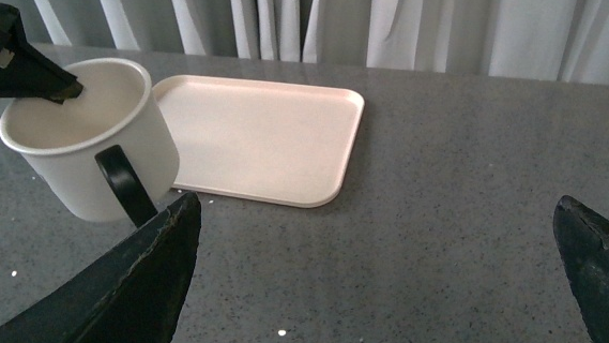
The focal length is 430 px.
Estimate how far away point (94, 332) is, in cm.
6.3
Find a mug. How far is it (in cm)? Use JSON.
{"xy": [101, 148], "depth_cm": 27.1}
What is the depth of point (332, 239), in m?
0.39
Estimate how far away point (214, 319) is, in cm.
32.6
